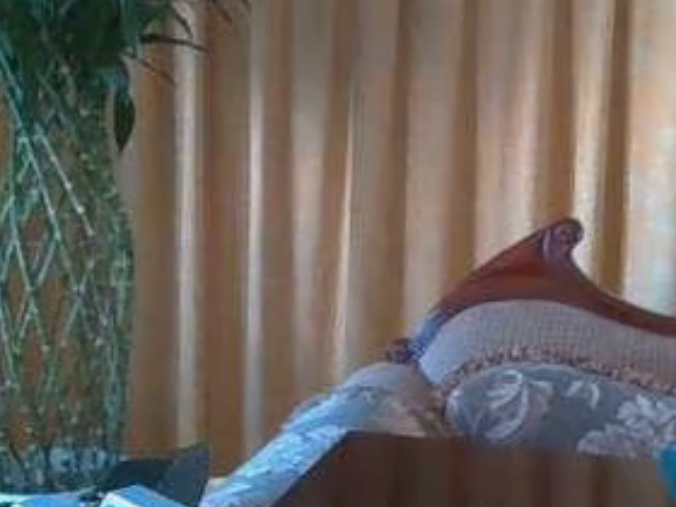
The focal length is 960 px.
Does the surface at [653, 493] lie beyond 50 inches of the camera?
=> Nope.
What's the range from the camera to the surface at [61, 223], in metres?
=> 1.930 metres.
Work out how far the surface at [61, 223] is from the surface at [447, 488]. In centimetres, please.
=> 145.7 centimetres.
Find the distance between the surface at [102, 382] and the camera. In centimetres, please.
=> 204.5 centimetres.
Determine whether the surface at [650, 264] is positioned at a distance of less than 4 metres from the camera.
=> Yep.
